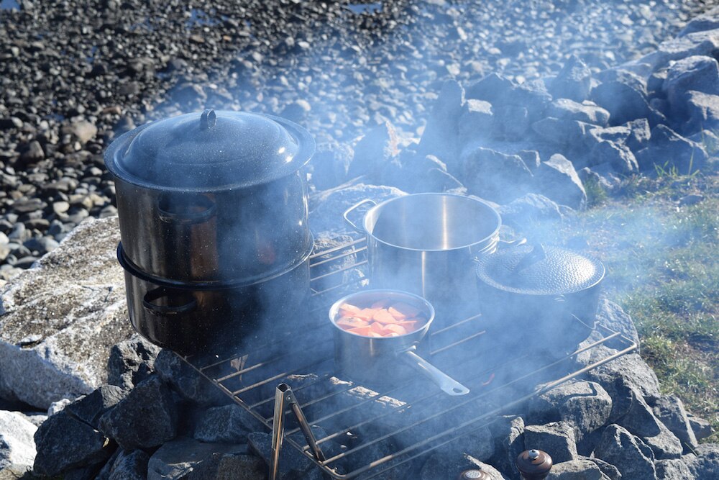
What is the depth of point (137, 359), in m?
3.920
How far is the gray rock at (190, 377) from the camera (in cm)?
341.0
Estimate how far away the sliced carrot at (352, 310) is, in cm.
332.6
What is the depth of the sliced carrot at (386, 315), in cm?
326.6
